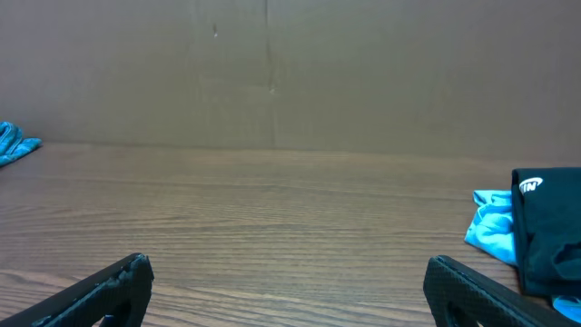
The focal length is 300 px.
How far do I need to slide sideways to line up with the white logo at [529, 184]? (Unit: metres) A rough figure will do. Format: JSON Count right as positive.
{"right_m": 0.29}
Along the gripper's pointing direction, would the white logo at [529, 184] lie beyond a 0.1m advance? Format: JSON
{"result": true}
